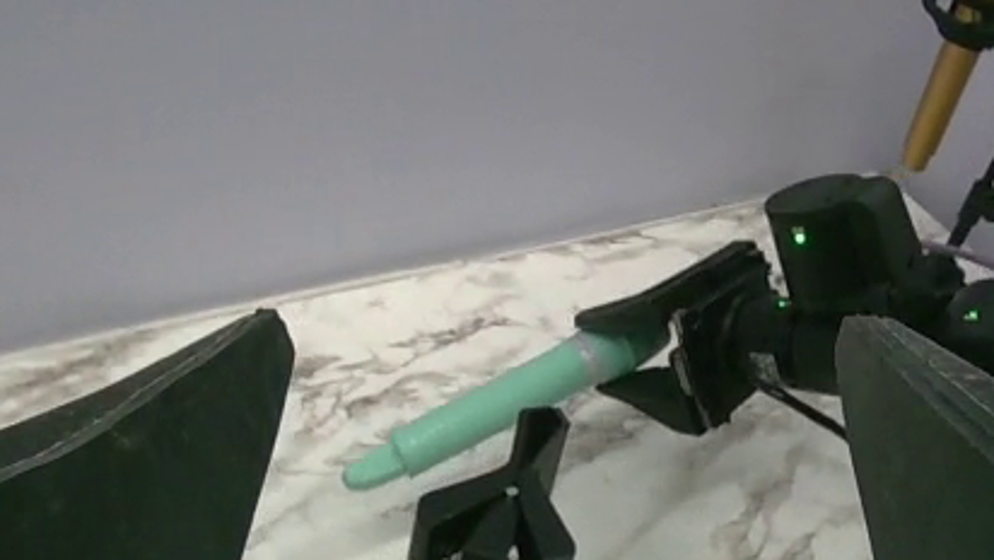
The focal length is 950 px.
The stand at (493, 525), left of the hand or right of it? Left
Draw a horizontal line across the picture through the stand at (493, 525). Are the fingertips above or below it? Above
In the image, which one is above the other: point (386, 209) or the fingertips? Point (386, 209)
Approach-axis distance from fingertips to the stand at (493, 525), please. 35 millimetres
